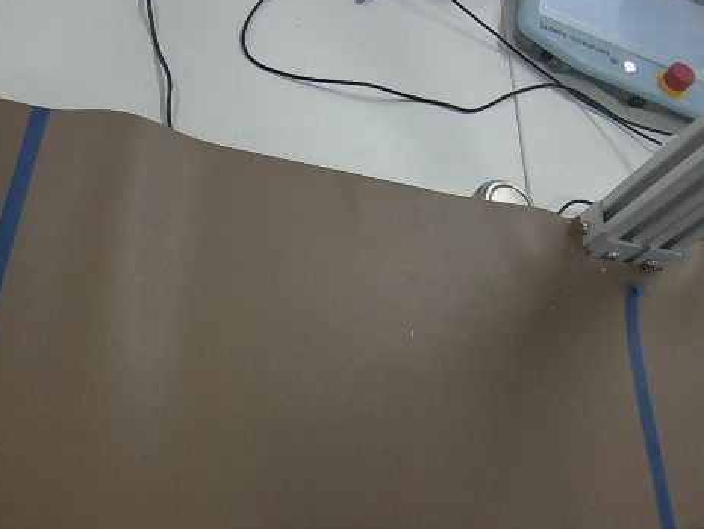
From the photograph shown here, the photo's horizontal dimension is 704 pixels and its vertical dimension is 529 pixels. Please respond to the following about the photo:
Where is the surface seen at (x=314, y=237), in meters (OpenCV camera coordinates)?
(-0.024, -0.017, 0.437)

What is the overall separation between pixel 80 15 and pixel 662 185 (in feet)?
1.569

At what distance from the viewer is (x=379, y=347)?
41.7 centimetres

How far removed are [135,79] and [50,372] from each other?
32.0cm

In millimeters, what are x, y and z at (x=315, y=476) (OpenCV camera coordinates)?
(-19, 112, 368)

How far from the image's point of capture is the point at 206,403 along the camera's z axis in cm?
36.5

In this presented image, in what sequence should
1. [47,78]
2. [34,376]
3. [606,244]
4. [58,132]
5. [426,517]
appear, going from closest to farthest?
[34,376] < [426,517] < [58,132] < [606,244] < [47,78]

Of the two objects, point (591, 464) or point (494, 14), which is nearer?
point (591, 464)

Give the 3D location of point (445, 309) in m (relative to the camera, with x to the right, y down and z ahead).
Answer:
(0.059, 0.029, 0.445)

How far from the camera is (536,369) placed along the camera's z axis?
448 millimetres

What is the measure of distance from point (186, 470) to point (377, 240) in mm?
188

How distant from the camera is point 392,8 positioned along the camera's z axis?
73.3cm

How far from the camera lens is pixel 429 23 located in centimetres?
73.9

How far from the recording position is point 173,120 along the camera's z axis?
57.7cm

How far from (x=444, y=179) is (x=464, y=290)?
0.212m

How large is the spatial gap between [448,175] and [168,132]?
0.982 feet

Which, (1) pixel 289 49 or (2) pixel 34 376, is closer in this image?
(2) pixel 34 376

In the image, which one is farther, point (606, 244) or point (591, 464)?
point (606, 244)

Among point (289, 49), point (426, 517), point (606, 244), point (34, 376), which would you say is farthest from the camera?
point (289, 49)

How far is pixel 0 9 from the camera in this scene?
57.0 centimetres

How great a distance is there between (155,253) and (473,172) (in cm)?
35.8

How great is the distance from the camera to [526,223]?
49.9 cm

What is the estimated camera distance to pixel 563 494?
41.3 cm
